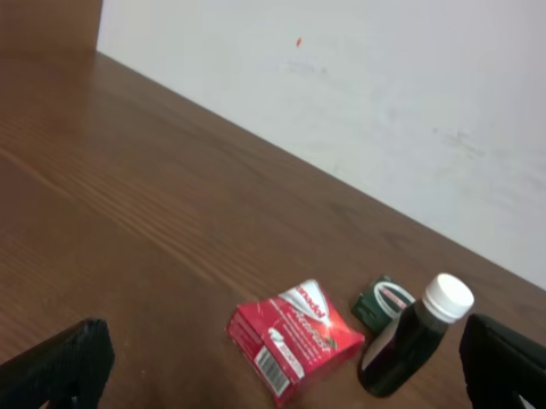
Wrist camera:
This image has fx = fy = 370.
Operator: Before the grasp: does the red Panadol box at (294, 336) fit within a 53 millimeters grip aperture? Yes or no?
Robot: No.
Operator: Length of the straight line joining the green packet at (382, 301) and the white cap at (448, 299)?
Robot: Somewhere around 109 millimeters.
Operator: Please compute the straight-line distance between the bottle at (403, 347) and the red Panadol box at (294, 336).
Robot: That's roughly 83 millimeters.
Operator: camera to the red Panadol box at (294, 336) distance pls
Robot: 270 millimeters.
